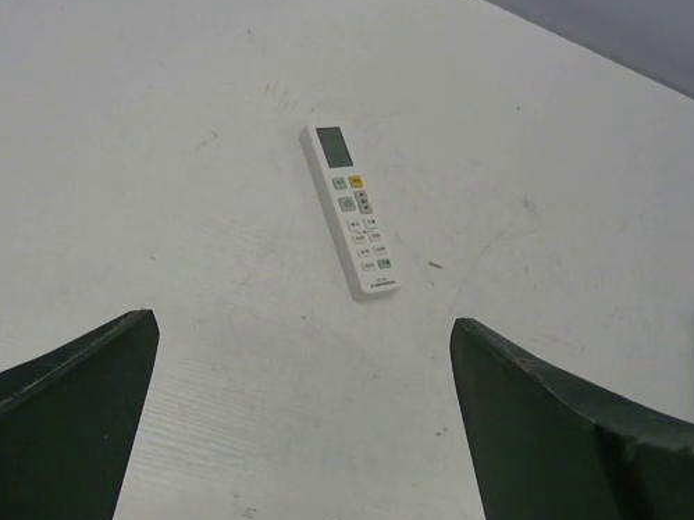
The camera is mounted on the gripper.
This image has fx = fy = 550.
- How far does the spot at pixel 206,39 lie from the point of view of this shot? Reply in plain English.
- Looking through the camera, the spot at pixel 206,39 is about 0.450 metres away.
- what depth is the spot at pixel 551,234 at
Reply in plain English.
- The distance from the camera to the spot at pixel 551,234 is 0.505 metres.
- Estimate the camera's range to the spot at pixel 17,384. Reply in plain English.
- From the lens, the spot at pixel 17,384 is about 0.091 metres away.
- What is the distance between the camera and the spot at pixel 220,469? Reply in plain English.
- Relative to the camera, the spot at pixel 220,469 sits at a depth of 0.323 metres.
- Measure how much further back the spot at pixel 650,79 is relative to the spot at pixel 689,306. Reply in plain English.
- The additional distance from the camera to the spot at pixel 650,79, beyond the spot at pixel 689,306, is 0.139 metres.
- how far away is the spot at pixel 531,294 from the camera in this shot
Reply in plain English.
- The estimated depth of the spot at pixel 531,294 from the camera is 0.468 metres.
